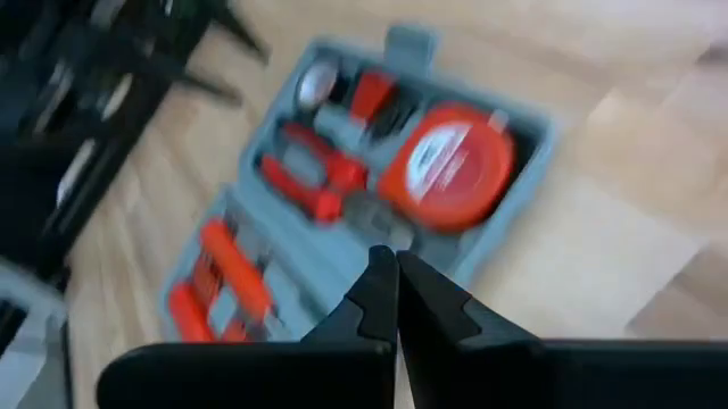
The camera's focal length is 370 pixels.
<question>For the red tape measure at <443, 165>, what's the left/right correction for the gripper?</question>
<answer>2.8 cm to the right</answer>
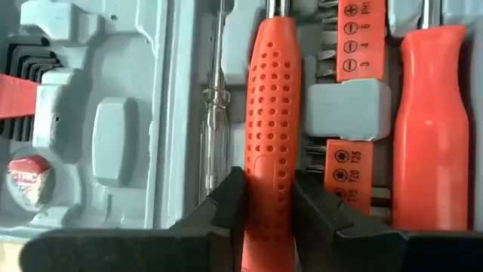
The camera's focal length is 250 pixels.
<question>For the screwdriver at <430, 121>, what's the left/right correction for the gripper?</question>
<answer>5.0 cm to the right</answer>
